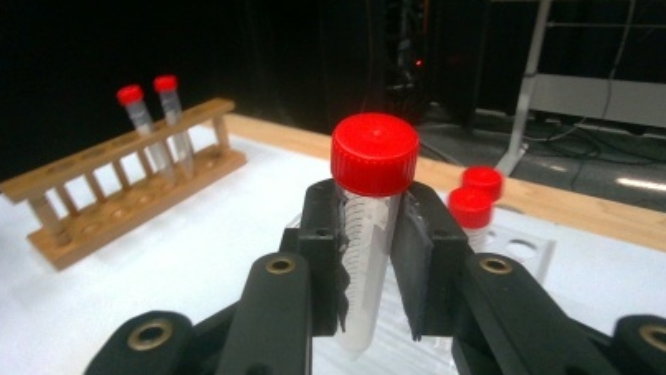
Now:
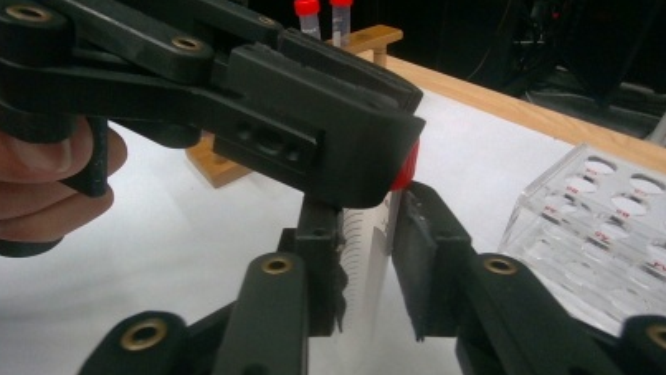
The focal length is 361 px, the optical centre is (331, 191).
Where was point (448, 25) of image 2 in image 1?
[327, 81]
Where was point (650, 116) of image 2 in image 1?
[506, 134]
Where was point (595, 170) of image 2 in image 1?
hidden
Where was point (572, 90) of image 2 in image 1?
[446, 121]
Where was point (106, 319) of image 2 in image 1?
out of view
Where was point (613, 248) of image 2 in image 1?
hidden
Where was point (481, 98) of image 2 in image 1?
[325, 146]
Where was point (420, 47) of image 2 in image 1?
[307, 101]
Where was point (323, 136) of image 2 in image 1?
moved
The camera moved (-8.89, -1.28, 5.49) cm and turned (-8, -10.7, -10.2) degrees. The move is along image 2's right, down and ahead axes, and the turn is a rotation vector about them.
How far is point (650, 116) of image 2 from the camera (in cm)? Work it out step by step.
In image 1: (506, 134)
Lens distortion: small
Corrected for the turn = (506, 134) rotated by (8, 10.7, 10.2) degrees = (619, 114)
Parallax in x = 619 - 650 = -31 px
Pixels from centre = 619 - 331 = 288 px
Depth = (focal length · move right - pixels from centre · move ahead) / parallax = (361 · (-8.89) - 288 · 5.49) / (-31) = (-3209.29 - 1581.12) / (-31) = -4790.41 / (-31) = 154.5 cm
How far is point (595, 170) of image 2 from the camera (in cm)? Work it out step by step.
In image 1: hidden, so can't triangulate
Depth ≈ 21.3 cm
